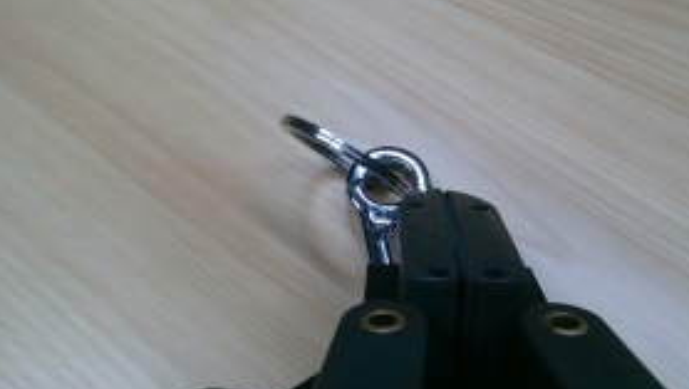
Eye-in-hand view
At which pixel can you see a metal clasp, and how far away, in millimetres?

column 373, row 204, 104mm

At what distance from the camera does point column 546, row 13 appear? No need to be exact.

Maybe 146mm.

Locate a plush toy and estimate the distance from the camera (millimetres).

I can't tell, because I don't see any plush toy.

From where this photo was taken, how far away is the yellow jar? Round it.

I don't see any yellow jar in this image.

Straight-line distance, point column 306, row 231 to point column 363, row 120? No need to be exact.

Estimated: 32mm.

